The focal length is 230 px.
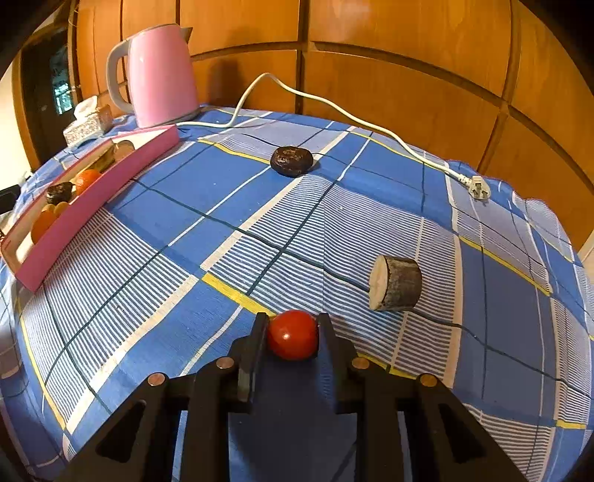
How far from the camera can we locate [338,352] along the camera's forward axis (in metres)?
0.09

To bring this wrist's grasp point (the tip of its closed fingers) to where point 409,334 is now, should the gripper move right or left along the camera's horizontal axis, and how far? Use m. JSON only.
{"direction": "right", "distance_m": 0.071}

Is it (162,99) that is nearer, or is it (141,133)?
(141,133)

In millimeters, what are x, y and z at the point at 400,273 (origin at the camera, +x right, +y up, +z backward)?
(60, -8, -117)

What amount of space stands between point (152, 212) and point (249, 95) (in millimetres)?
407

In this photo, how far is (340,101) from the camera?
0.35 m

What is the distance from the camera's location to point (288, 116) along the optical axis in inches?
14.74

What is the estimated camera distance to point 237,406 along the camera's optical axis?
64mm

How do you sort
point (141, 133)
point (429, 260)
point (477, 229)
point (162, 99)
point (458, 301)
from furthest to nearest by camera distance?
1. point (162, 99)
2. point (141, 133)
3. point (477, 229)
4. point (429, 260)
5. point (458, 301)

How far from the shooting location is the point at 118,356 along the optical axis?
96 millimetres

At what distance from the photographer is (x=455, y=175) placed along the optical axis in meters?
0.26

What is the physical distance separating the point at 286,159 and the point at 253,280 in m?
0.14

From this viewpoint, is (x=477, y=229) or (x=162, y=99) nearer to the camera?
(x=477, y=229)

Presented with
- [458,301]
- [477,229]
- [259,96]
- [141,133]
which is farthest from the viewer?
[259,96]

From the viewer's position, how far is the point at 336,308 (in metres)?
0.13

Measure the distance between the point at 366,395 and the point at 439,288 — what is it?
0.394ft

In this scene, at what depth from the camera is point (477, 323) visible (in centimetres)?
12.3

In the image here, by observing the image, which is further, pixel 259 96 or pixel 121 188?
pixel 259 96

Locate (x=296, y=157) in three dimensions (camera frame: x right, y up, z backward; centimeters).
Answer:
(0.5, 10.5, -21.8)

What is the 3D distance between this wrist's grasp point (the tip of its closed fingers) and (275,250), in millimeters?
54

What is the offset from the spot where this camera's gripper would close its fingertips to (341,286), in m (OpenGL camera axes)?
(0.030, 0.019, -0.014)

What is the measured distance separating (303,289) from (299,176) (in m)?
0.14

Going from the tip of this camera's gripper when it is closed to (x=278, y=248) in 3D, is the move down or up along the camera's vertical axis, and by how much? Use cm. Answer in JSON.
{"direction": "up", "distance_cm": 4.4}

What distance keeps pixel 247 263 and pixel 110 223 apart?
151mm

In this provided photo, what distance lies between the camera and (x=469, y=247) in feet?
0.57

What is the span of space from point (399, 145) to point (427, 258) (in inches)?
9.71

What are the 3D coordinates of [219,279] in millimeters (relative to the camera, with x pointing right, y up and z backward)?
(-46, -13, -142)
